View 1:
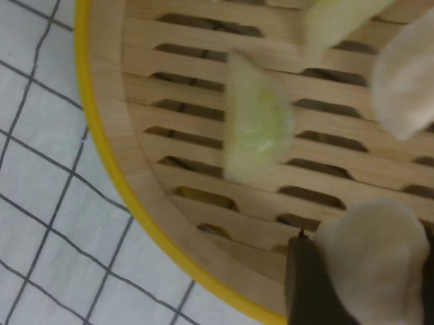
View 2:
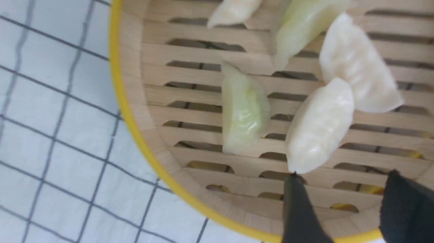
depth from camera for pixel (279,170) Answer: The camera is 21.6 cm from pixel (279,170).
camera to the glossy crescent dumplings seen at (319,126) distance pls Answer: Somewhere near 19.0 cm.
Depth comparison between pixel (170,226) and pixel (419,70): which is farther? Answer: I think pixel (170,226).
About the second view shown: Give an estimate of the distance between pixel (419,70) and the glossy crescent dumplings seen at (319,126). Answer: Close to 7.3 cm.
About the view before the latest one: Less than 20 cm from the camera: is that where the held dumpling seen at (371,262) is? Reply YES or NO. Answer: YES
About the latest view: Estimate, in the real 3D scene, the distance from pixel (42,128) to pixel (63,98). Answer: Around 3.5 cm, point to point.
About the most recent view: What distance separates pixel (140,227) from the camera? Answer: The camera is 26.5 cm from pixel (140,227).
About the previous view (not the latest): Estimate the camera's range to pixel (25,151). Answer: The camera is 26.5 cm from pixel (25,151).
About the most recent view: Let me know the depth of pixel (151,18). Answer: Around 21.1 cm.
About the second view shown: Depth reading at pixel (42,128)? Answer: It's 26.8 cm away.
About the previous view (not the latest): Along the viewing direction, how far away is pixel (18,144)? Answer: It's 26.6 cm away.
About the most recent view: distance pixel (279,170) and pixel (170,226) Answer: Best guess: 10.9 cm.
